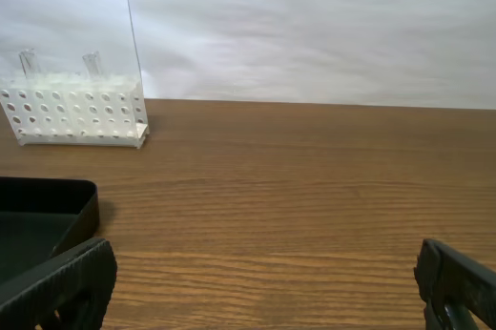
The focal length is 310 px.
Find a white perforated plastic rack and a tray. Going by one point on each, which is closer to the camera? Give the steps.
White perforated plastic rack: at (68, 109), depth ≈ 43.1 cm
Tray: at (30, 216), depth ≈ 33.4 cm
Compare the depths: 33.4 < 43.1
Closer: tray
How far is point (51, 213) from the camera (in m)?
0.335
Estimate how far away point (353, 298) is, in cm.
27.3
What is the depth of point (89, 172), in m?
0.411
